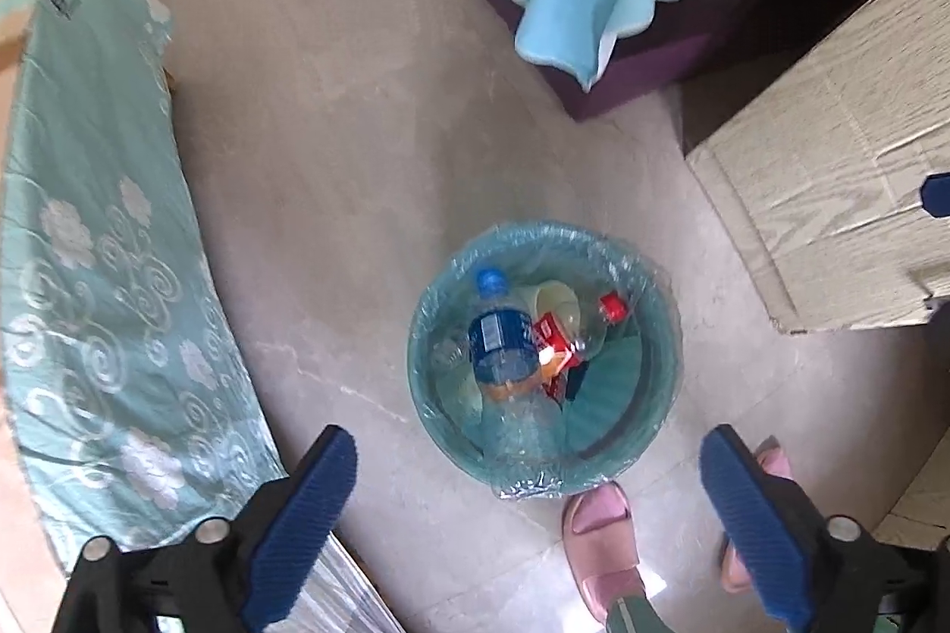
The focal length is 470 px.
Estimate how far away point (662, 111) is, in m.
0.723
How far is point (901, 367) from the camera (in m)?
0.765
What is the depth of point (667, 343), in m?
0.409
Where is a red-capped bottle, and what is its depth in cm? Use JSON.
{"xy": [612, 307], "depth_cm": 45.0}
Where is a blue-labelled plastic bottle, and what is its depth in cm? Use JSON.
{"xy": [501, 350], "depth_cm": 39.5}
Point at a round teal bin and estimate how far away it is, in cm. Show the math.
Pixel: (423, 326)
Endpoints: (406, 360), (681, 360)
Apparent size = 681 - 406 = 275 px
Actual size ≈ 24.1 cm
Depth = focal length * actual size / apparent size = 470 * 24.1 / 275 = 41.2 cm
